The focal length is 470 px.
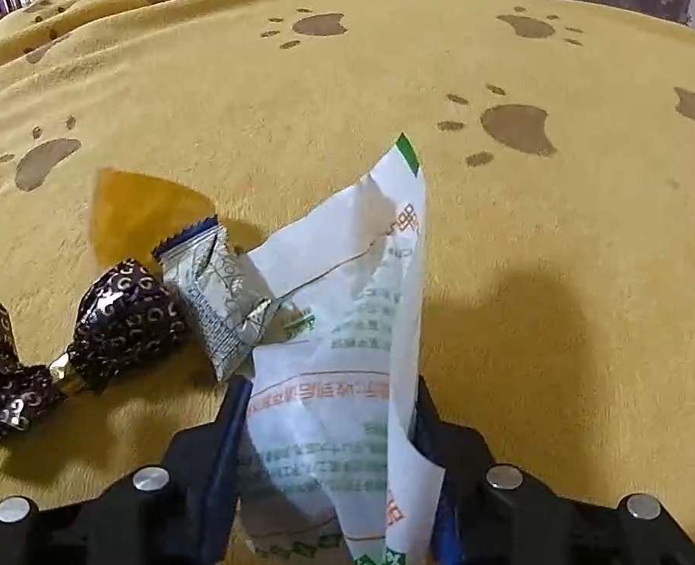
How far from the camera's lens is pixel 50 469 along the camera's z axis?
4.67 inches

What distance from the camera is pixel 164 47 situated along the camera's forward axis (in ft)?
0.929

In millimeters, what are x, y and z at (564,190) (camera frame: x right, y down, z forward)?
(91, -38, 180)

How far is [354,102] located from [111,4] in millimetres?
266

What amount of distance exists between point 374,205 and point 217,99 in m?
0.159

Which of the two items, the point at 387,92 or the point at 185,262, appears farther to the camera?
the point at 387,92

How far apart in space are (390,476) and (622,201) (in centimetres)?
15.8

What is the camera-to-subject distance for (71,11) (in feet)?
1.012

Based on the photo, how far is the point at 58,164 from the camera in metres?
0.213

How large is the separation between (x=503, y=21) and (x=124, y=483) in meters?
0.345

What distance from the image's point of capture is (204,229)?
0.143 m

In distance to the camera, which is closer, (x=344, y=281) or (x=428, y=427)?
(x=428, y=427)

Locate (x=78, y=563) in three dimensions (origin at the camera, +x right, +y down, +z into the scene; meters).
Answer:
(-0.046, 0.050, 0.062)

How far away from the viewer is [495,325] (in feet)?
0.475

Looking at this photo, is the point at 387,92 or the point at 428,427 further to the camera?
the point at 387,92

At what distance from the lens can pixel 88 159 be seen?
212mm

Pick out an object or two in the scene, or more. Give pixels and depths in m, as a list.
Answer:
- white packet (350, 382): 0.097 m

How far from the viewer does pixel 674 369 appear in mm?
129
